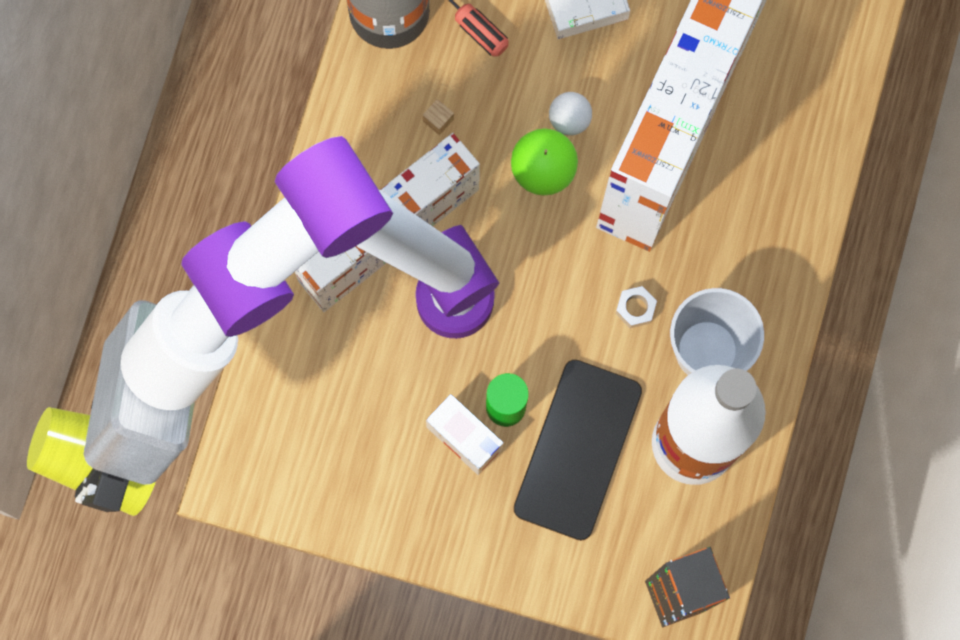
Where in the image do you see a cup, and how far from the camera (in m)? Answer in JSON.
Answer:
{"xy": [716, 331], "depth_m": 1.910}

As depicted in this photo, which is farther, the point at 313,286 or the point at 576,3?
the point at 576,3

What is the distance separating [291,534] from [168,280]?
3.245 ft

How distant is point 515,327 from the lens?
6.278 feet

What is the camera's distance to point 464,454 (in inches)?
72.60

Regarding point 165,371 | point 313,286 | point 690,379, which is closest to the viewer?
point 165,371

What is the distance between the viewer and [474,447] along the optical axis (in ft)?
6.054

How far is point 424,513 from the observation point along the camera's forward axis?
1.880 m

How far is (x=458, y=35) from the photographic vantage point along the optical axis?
196.7 cm

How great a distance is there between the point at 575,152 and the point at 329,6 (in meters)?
1.053

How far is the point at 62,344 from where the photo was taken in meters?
2.702

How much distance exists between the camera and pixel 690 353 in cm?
190.6

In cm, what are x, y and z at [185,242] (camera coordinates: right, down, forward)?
(-39.3, -10.3, 281.2)

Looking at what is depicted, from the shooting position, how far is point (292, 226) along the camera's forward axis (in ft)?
4.462

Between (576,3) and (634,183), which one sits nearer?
(634,183)

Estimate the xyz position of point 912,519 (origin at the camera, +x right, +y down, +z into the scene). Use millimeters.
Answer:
(451, 208, 2198)

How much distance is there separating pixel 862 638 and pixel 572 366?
0.600 m

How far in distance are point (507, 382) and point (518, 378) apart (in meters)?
0.010

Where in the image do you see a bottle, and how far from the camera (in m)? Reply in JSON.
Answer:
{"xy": [708, 424], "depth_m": 1.670}
